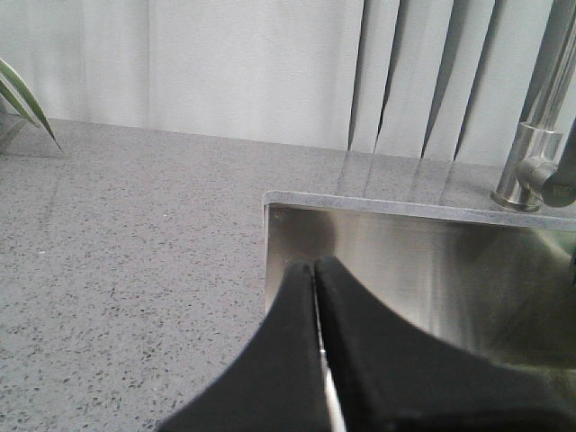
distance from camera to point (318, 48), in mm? Looks like 566 mm.
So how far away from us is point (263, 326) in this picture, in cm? Depth: 8.2 cm.
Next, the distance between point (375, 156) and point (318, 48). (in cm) ~15.9 cm
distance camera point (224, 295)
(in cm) Its depth is about 28.1 cm.
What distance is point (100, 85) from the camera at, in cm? Close to 56.4 cm.
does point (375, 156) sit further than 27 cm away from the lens yes
